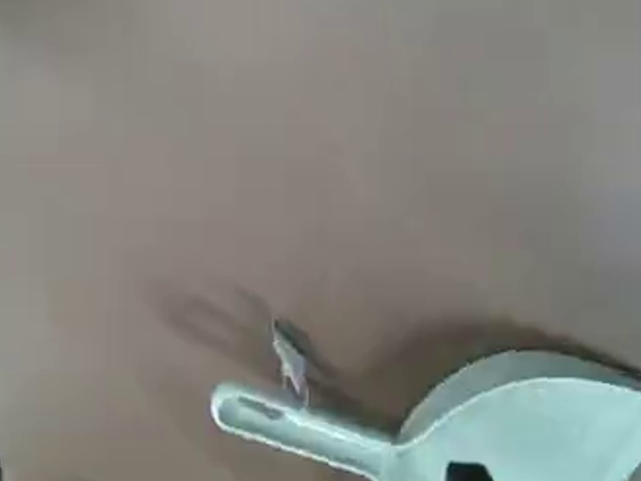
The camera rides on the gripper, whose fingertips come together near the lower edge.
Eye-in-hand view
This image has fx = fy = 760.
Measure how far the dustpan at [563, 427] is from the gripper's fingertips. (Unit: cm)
42.1 centimeters
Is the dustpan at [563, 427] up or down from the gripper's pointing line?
down
